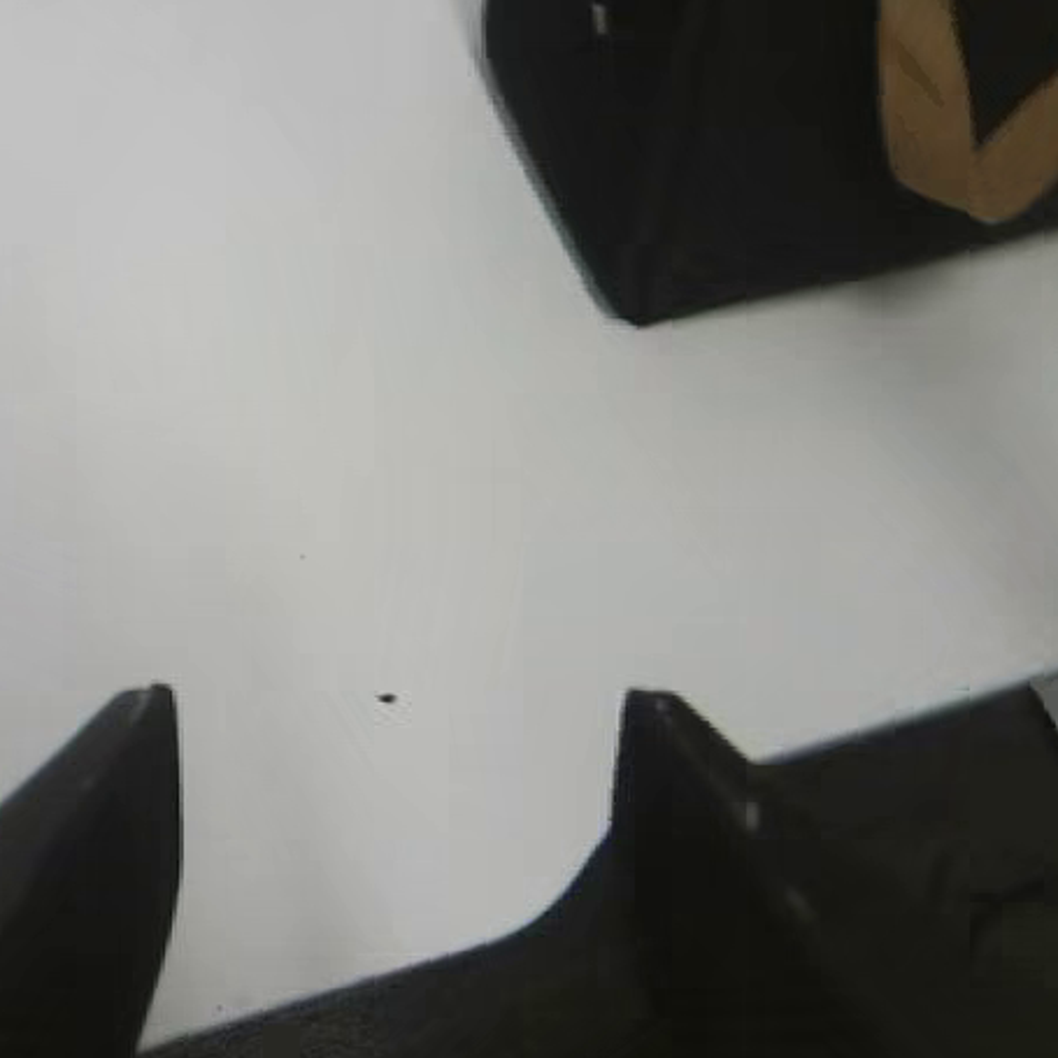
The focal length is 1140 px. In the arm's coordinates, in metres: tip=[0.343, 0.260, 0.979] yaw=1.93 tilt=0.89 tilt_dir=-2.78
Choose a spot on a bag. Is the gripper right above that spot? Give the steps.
Bag: pixel (712, 143)
Where the gripper would land: (382, 991)
Gap right in the picture: about 0.103 m
Gap up in the picture: about 0.240 m
Picture right, in the arm's axes = (cos(yaw), sin(yaw)) = (cos(1.93), sin(1.93)) = (-0.352, 0.936)
Picture up, in the arm's axes = (-sin(yaw), cos(yaw)) = (-0.936, -0.352)
Move = gap right * picture right + gap up * picture up = 0.103 * (-0.352, 0.936) + 0.240 * (-0.936, -0.352) = (-0.261, 0.012) m
New position = tip + move = (0.343, 0.260) + (-0.261, 0.012) = (0.082, 0.272) m
Length of the move = sqrt((-0.261)^2 + 0.012^2) = 0.261 m
Lined up (within 0.02 m)? 0.261 >= 0.02, so no
